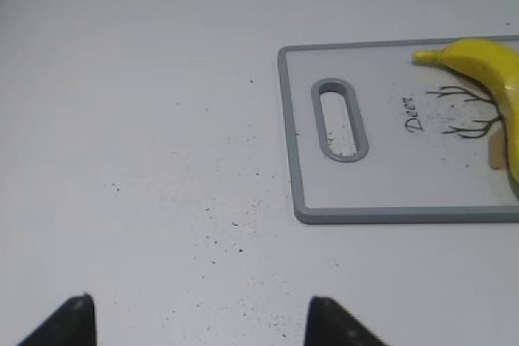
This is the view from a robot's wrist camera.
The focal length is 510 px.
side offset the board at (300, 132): right by 4 inches
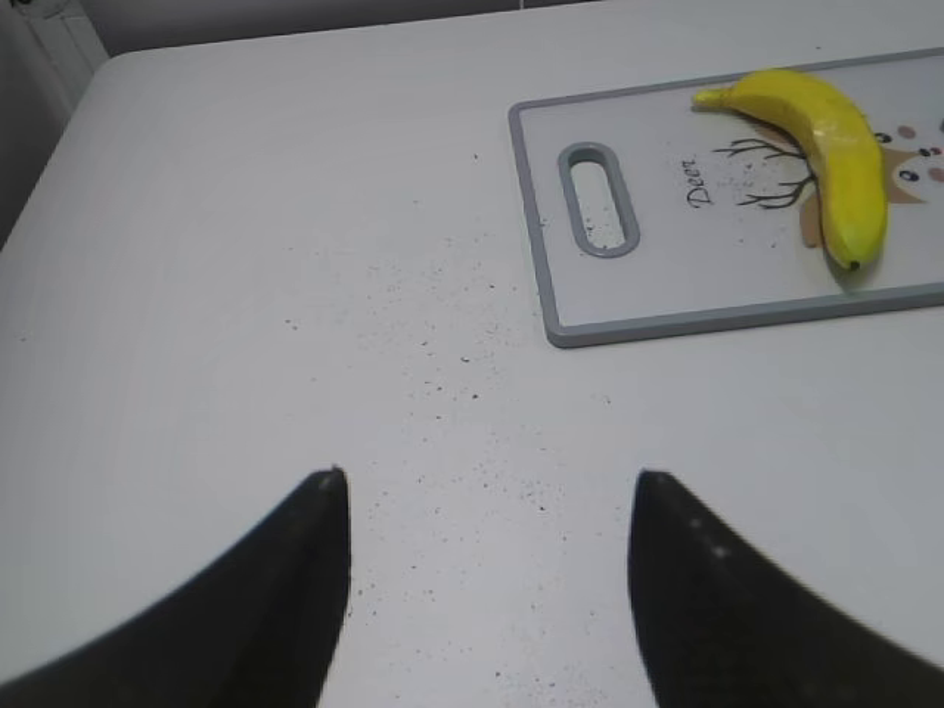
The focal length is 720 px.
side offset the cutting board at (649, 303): right by 4 inches
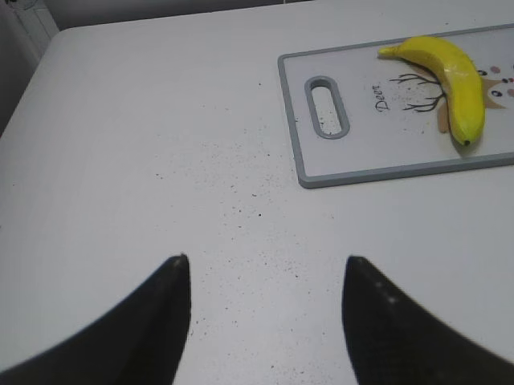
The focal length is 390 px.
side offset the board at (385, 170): right by 5 inches
